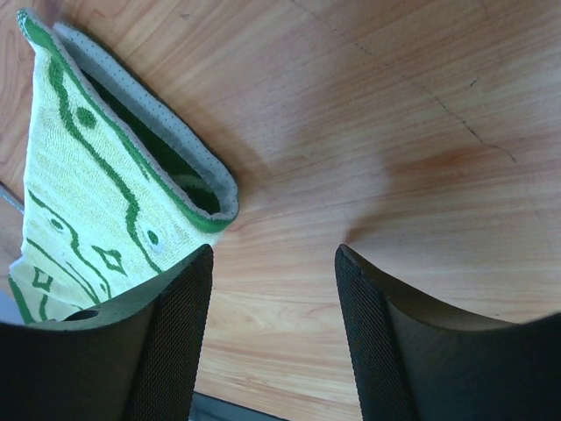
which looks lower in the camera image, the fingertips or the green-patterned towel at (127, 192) the fingertips
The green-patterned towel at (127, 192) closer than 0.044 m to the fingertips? no
